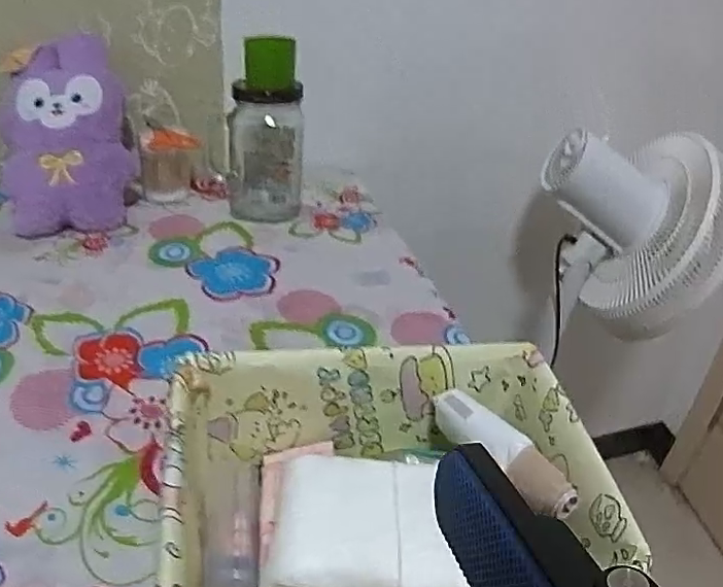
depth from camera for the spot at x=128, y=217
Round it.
The depth is 64 cm.
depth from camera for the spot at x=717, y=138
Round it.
The depth is 99 cm.
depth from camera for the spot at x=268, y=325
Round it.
The depth is 50 cm.
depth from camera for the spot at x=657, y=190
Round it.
The depth is 76 cm.
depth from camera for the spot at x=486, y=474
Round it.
The depth is 11 cm.
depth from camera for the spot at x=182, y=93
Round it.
The depth is 70 cm.
